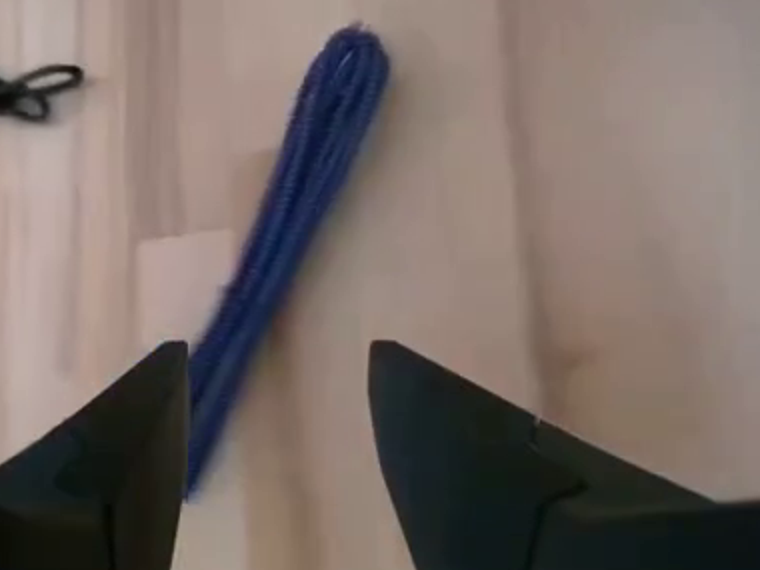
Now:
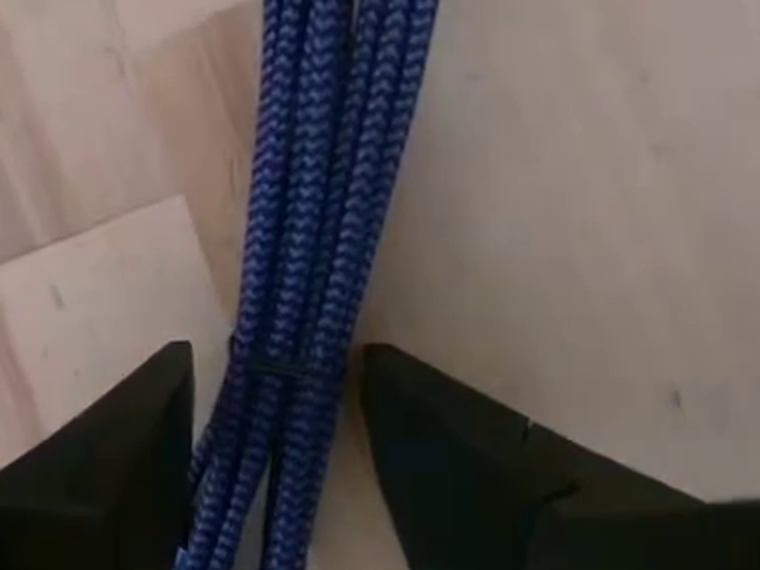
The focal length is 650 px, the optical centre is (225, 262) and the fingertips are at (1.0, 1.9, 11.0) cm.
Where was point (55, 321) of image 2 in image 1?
[160, 281]
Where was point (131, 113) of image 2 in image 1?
[225, 180]
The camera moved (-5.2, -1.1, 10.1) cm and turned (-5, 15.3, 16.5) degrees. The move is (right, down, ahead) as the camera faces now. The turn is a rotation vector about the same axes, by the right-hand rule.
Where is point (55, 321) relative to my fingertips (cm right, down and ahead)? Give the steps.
In image 1: (160, 281)
Lens distortion: small
Corrected for the turn = (160, 281) rotated by (5, -15.3, -16.5) degrees = (-22, 269)
Disparity in x = -22 − 55 = -77 px
Pixels from centre = -22 − 225 = -247 px
Depth = (focal length × move right − pixels from centre × move ahead) ÷ disparity = (650 × (-5.2) − (-247) × 10.1) ÷ (-77) = (-3380 − (-2494.7)) ÷ (-77) = -885.3 ÷ (-77) = 11.5 cm
Right of the camera = (x − centre x) × depth ÷ focal length = (55 − 225) × 11.5 ÷ 650 = -3.0 cm
Down from the camera = (y − centre y) × depth ÷ focal length = (321 − 262) × 11.5 ÷ 650 = 1.0 cm
From the fingertips = (right, down, depth) − fingertips = (-3.0, 1.0, 11.5) − (1.0, 1.9, 11.0) = (-4.0, -0.9, 0.5) cm
Would closing now pinch that exact spot? maybe
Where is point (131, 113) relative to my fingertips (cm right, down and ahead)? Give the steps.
In image 1: (225, 180)
Lens distortion: small
Corrected for the turn = (225, 180) rotated by (5, -15.3, -16.5) degrees = (15, 147)
Disparity in x = 15 − 131 = -116 px
Pixels from centre = 15 − 225 = -210 px
Depth = (focal length × move right − pixels from centre × move ahead) ÷ disparity = (650 × (-5.2) − (-210) × 10.1) ÷ (-116) = (-3380 − (-2121)) ÷ (-116) = -1259 ÷ (-116) = 10.9 cm
Right of the camera = (x − centre x) × depth ÷ focal length = (131 − 225) × 10.9 ÷ 650 = -1.6 cm
Down from the camera = (y − centre y) × depth ÷ focal length = (113 − 262) × 10.9 ÷ 650 = -2.5 cm
From the fingertips = (right, down, depth) − fingertips = (-1.6, -2.5, 10.9) − (1.0, 1.9, 11.0) = (-2.6, -4.4, -0.1) cm
Would closing now pinch that exact spot? no
